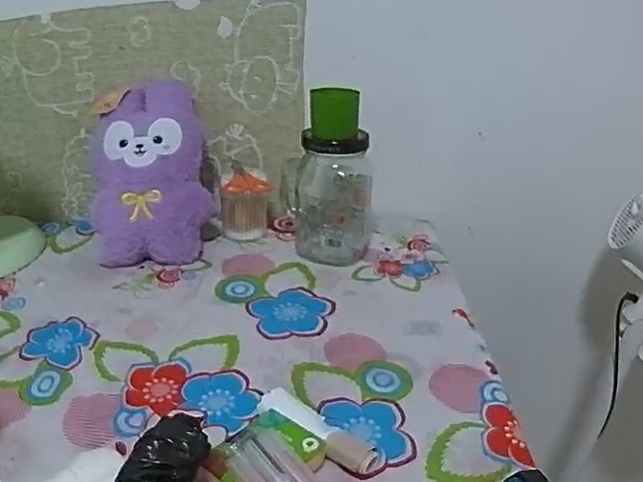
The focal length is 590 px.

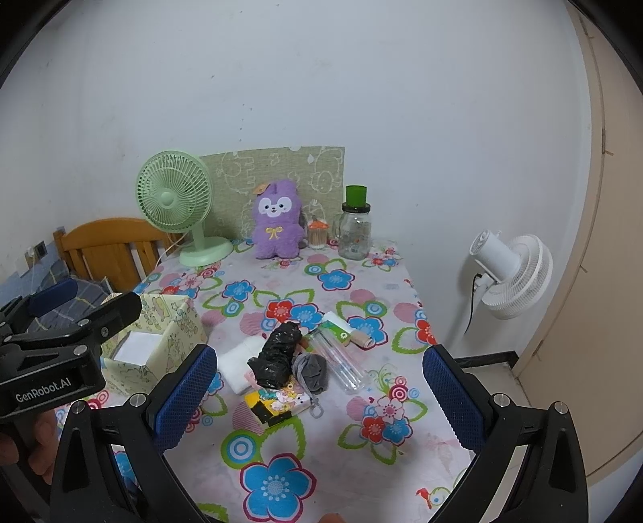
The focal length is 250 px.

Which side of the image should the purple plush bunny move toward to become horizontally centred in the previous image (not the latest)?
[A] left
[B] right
B

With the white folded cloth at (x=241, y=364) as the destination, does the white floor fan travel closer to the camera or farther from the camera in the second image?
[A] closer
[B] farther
A

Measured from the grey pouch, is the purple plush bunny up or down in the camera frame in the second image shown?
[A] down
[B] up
B

